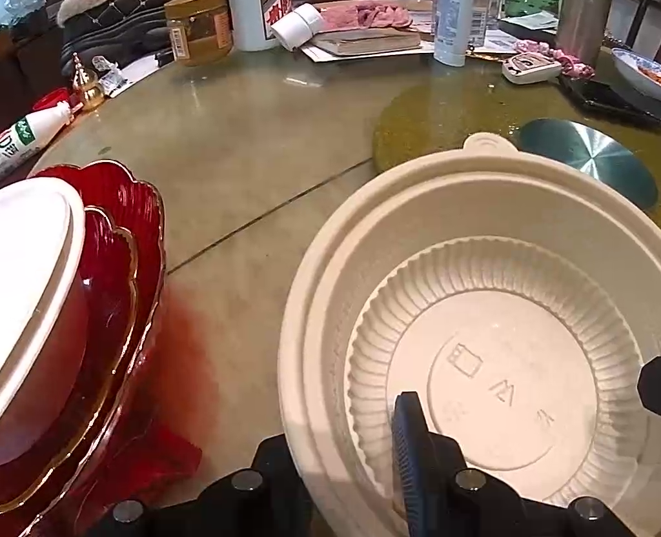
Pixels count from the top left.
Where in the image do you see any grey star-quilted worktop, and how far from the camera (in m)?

Grey star-quilted worktop not found.

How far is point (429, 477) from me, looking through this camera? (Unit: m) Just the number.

0.076

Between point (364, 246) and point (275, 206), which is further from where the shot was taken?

point (275, 206)

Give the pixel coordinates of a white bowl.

(506, 344)

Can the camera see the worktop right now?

Yes.

